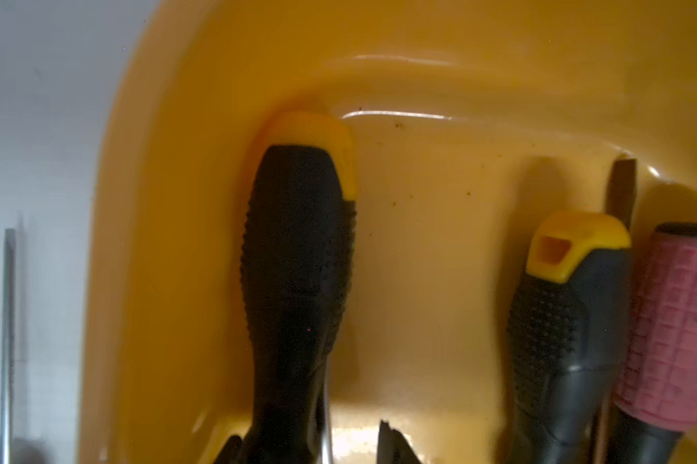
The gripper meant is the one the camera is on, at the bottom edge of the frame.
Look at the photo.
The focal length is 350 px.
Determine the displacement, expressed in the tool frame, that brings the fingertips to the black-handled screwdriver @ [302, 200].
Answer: left 0.1 inches, then up 2.4 inches, then forward 0.6 inches
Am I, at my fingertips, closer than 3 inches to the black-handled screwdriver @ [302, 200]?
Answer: yes
